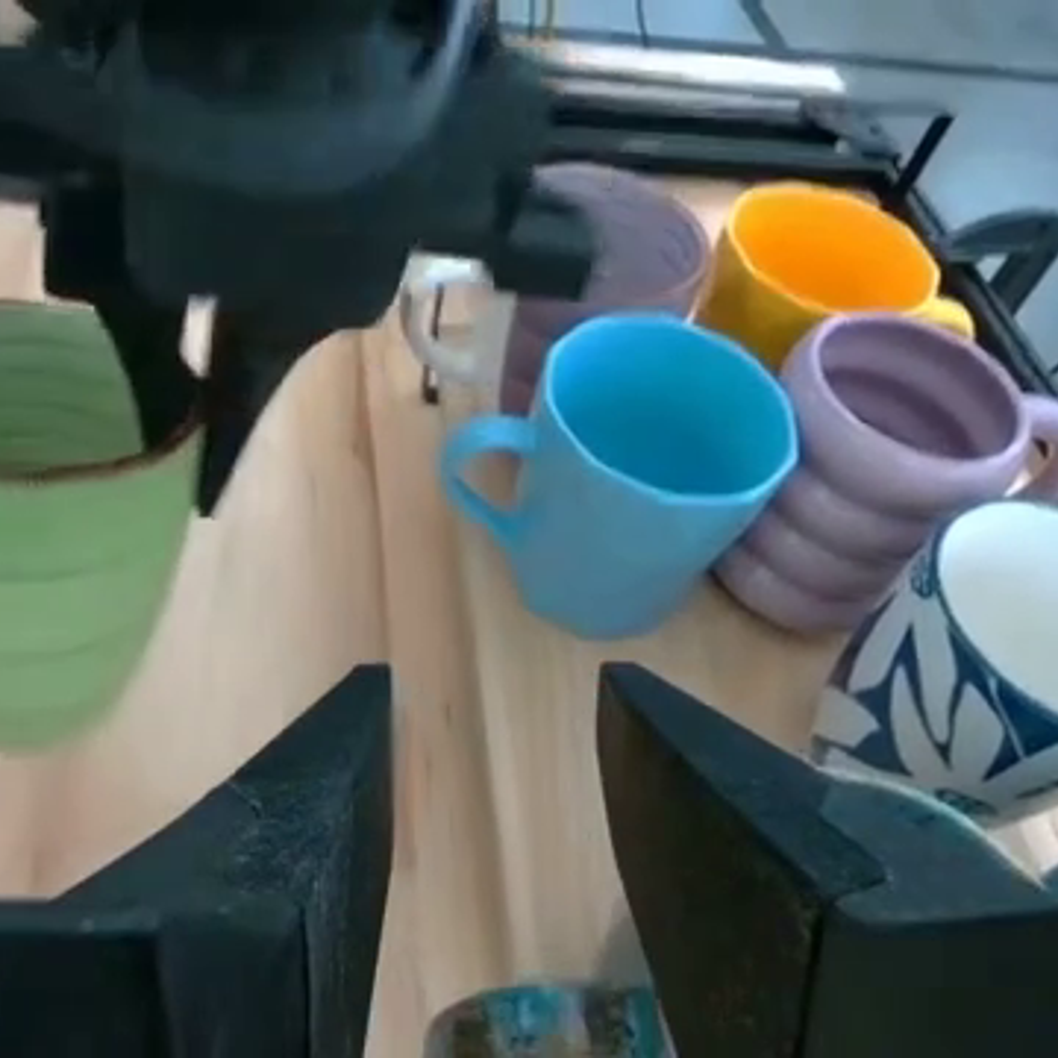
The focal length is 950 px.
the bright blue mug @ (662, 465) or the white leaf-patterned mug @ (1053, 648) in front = The white leaf-patterned mug.
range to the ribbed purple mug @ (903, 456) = 308 millimeters.
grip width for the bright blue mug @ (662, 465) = 117 millimeters.
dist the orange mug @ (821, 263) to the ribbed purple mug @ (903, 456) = 141 millimeters.
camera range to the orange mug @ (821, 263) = 413 millimeters.
